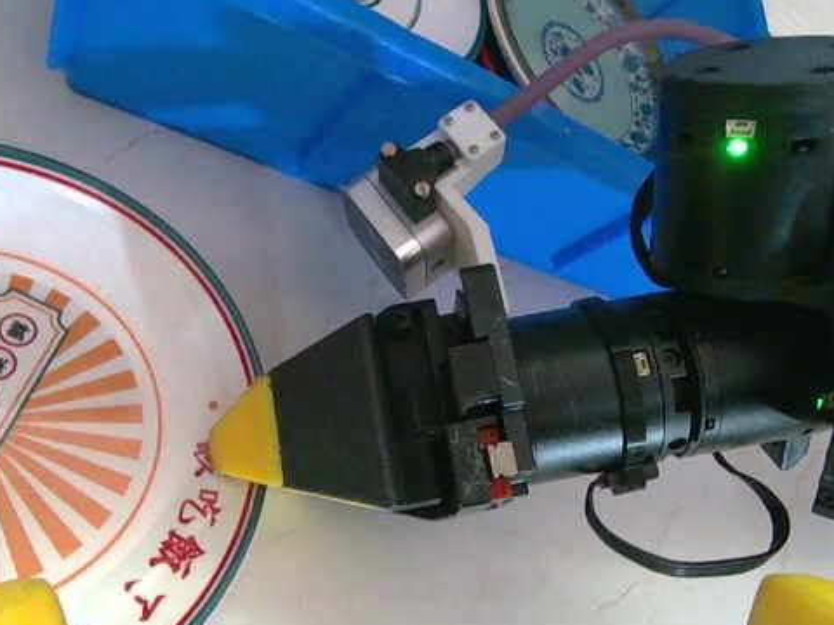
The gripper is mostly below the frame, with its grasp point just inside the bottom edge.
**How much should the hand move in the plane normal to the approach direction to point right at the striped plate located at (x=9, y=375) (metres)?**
0.121 m left / 0.024 m down.

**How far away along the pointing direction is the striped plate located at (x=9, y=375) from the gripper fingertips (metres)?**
~0.117 m.

